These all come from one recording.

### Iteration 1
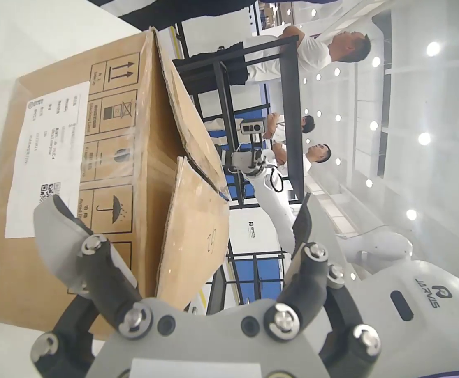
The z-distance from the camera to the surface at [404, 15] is 3.9 meters.

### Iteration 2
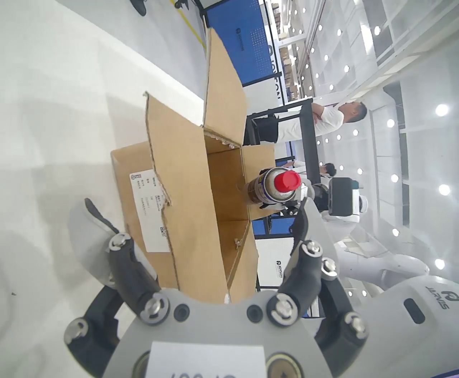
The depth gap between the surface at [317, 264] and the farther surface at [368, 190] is 5.1 meters.
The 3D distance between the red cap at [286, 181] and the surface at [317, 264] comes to 0.2 meters.
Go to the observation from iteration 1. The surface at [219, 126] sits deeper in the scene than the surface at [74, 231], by 2.8 meters.

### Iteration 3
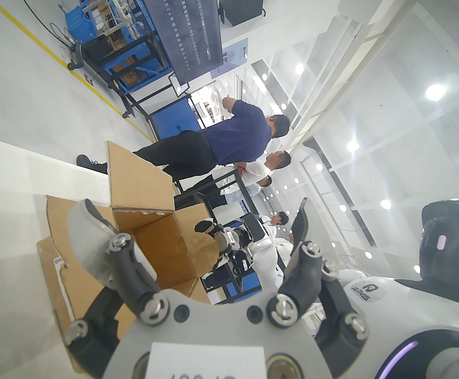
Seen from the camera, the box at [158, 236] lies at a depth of 0.6 meters.

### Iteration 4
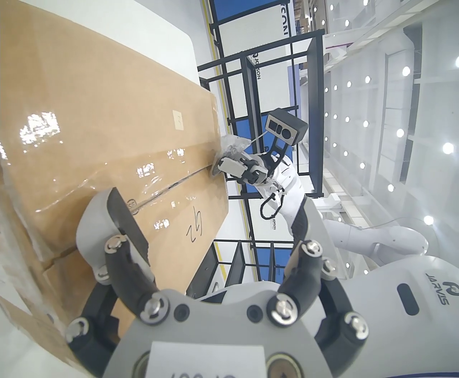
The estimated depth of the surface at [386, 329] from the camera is 0.3 meters.
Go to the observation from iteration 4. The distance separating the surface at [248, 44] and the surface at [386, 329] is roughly 3.2 meters.
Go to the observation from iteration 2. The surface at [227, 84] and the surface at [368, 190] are 6.8 meters apart.
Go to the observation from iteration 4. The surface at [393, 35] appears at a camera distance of 3.3 meters.
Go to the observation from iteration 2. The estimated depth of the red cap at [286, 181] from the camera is 0.3 meters.
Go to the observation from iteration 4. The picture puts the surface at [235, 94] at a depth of 2.8 meters.
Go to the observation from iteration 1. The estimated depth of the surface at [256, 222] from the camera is 3.6 meters.
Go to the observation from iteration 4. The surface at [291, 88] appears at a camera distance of 2.5 meters.
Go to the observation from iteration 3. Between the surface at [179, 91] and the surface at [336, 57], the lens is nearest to the surface at [179, 91].
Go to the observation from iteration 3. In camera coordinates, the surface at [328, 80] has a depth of 4.1 meters.
